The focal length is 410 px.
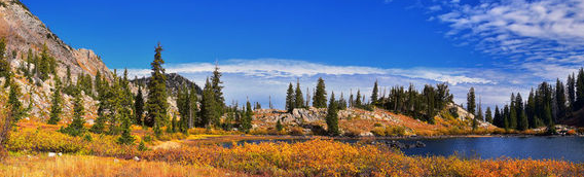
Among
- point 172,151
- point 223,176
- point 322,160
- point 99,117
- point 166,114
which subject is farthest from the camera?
point 166,114

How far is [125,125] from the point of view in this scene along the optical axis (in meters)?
46.3

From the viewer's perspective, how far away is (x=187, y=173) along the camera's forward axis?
1765 cm

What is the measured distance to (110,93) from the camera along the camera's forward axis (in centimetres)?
5356

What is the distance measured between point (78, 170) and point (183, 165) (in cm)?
575

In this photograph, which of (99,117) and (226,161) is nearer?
(226,161)

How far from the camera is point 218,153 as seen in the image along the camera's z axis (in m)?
24.9

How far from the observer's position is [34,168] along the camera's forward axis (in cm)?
1632

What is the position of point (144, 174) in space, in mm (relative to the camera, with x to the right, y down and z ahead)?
(-5641, 3328, 16294)

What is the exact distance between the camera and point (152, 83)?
74873 millimetres

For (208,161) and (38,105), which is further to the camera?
(38,105)

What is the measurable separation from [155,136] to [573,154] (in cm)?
5989

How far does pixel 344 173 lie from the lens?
18207 mm

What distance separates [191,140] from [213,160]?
159 ft

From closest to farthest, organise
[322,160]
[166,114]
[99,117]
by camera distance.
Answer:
1. [322,160]
2. [99,117]
3. [166,114]

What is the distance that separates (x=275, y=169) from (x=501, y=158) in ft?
41.6

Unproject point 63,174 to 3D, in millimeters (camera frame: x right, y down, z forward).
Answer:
(-8108, 3079, 15336)

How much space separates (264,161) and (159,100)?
56539 millimetres

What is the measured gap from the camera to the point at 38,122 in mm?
73150

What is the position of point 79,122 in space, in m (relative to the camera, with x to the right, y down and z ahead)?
(-24.67, 4.07, 50.22)

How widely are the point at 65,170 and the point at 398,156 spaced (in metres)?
14.5

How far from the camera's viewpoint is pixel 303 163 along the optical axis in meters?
20.9

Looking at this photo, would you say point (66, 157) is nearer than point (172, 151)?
Yes
